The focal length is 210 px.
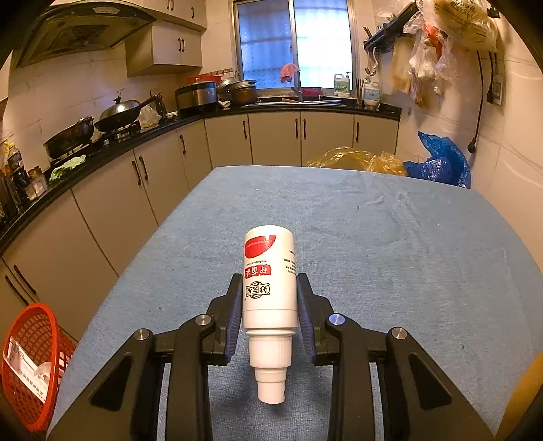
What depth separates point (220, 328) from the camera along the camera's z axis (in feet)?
0.244

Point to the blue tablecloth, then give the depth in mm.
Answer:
[390, 244], 227 mm

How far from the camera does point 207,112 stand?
1388mm

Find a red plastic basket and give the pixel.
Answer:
(29, 366)

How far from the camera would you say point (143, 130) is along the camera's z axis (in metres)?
1.018

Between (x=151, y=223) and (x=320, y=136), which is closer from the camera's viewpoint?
(x=151, y=223)

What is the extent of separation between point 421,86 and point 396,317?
3.687ft

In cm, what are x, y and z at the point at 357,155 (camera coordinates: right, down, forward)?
(38.2, -30.9, 82.2)

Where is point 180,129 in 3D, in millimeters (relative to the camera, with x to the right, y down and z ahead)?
(-571, -608, 1137)

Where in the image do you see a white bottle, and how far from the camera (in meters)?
(270, 282), 0.098 meters

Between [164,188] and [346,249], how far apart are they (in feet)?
3.730

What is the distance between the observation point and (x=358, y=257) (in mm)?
215

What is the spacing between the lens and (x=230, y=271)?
209mm

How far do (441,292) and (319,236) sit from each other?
0.164 m

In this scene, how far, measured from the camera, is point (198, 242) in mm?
249

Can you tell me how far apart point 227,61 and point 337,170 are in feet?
6.273

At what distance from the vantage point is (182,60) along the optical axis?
124.4 cm

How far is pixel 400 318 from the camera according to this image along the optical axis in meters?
0.148

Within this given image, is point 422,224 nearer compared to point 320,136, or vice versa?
point 422,224

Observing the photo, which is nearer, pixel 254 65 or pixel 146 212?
pixel 146 212
